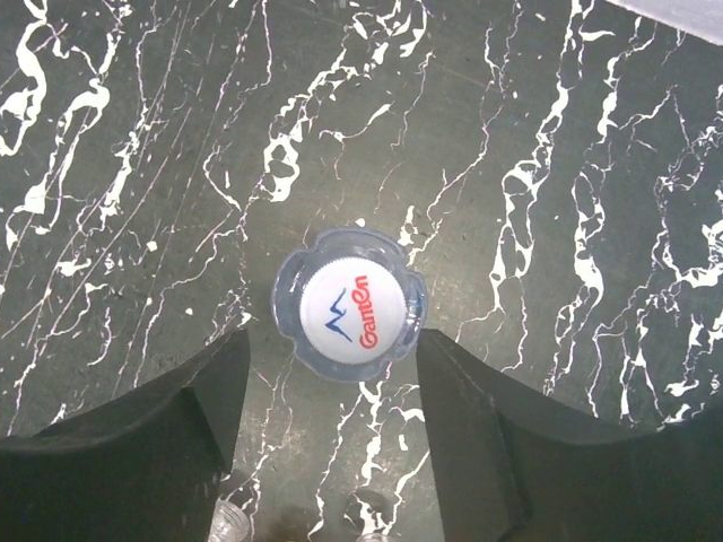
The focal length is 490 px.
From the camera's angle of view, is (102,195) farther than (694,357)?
No

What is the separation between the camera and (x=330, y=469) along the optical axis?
0.33m

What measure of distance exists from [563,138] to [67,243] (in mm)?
334

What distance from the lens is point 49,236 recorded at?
306mm

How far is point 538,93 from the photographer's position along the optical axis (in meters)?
0.33

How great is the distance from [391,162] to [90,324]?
223 mm

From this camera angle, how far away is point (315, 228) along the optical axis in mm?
320

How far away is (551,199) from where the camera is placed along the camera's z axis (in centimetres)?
33.4

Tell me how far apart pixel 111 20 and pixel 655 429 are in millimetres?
455

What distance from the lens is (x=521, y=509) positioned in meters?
0.07

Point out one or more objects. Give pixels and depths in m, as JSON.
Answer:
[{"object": "white cap", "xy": [350, 305], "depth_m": 0.142}]

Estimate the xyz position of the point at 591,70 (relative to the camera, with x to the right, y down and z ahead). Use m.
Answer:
(0.153, -0.134, 0.334)

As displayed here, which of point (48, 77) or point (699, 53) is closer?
point (48, 77)

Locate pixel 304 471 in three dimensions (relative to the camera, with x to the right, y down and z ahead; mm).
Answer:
(-39, 134, 324)

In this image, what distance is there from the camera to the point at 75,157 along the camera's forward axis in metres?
0.31

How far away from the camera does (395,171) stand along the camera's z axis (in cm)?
32.4

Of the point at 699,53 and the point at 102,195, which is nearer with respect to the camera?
the point at 102,195

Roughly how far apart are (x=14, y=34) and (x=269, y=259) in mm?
216
